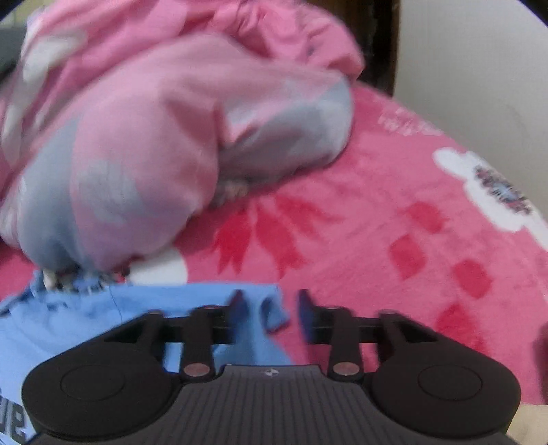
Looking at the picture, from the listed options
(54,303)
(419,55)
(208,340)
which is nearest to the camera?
(208,340)

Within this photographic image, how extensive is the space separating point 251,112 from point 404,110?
41.3 centimetres

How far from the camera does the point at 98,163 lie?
0.157 m

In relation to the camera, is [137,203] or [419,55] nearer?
[137,203]

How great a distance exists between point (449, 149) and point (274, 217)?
13.08 inches

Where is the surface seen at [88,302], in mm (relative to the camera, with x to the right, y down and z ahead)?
(-165, 60, 184)

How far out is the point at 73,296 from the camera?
0.633 ft

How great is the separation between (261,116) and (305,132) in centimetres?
6.3

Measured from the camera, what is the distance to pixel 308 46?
45.9 centimetres

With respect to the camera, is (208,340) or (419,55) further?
(419,55)

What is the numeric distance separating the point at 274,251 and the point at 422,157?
267mm

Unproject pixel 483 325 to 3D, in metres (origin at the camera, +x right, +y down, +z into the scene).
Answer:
(0.176, 0.075, 0.150)

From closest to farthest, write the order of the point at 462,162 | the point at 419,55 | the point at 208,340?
the point at 208,340 < the point at 462,162 < the point at 419,55

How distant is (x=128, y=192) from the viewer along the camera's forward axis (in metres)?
0.174

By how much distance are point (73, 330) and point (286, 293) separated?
192 mm

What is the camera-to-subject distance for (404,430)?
0.035 metres

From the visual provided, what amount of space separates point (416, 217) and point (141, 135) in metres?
0.266

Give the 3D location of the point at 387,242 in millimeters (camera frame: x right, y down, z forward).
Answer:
(107, 6, 220)

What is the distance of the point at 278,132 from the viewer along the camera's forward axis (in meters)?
0.259

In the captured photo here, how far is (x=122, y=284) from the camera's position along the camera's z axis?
0.652 ft

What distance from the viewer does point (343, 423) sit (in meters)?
0.040

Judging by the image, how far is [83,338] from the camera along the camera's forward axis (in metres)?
0.162

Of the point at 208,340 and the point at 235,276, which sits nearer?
the point at 208,340
